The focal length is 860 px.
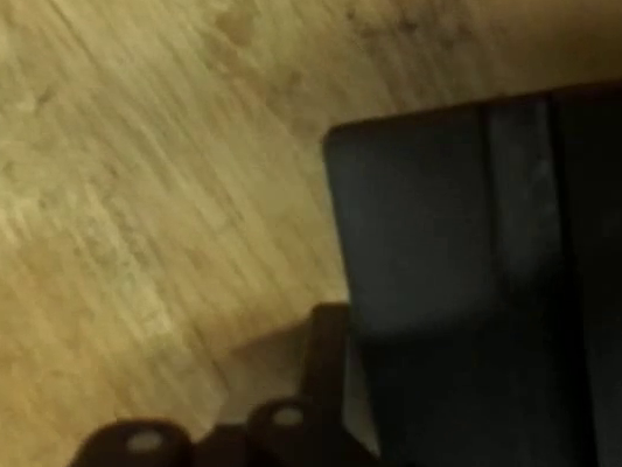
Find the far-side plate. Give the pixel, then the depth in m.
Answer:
[448,217], 0.135 m

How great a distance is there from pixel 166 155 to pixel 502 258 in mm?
61

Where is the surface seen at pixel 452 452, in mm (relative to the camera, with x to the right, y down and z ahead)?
(24, 37, 144)

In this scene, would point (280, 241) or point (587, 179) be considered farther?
point (280, 241)

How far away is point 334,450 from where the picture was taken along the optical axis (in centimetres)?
11.1

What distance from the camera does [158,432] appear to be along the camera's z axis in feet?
0.372

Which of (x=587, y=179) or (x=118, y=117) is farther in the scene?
(x=118, y=117)

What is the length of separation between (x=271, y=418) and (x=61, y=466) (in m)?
0.071

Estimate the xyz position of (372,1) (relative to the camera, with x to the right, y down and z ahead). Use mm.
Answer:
(10, -38, 141)

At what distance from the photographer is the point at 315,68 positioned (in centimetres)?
14.5

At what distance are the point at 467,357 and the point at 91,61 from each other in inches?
3.18

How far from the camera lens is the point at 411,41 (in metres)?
0.142

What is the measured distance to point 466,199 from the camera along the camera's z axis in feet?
0.440

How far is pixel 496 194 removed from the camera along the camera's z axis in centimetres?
13.3

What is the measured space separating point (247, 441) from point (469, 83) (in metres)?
0.069

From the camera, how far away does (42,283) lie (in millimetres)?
162

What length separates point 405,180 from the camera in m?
0.136
